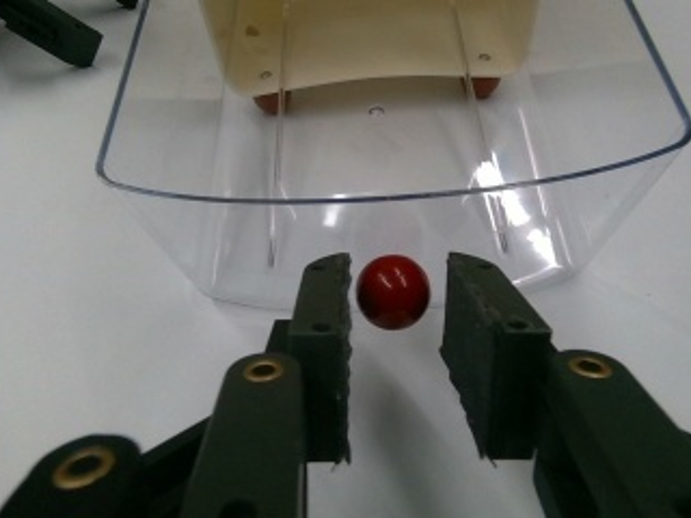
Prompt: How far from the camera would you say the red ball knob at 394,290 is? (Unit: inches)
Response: Looks like 3.5 in.

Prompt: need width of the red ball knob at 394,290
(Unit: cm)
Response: About 1.4 cm.

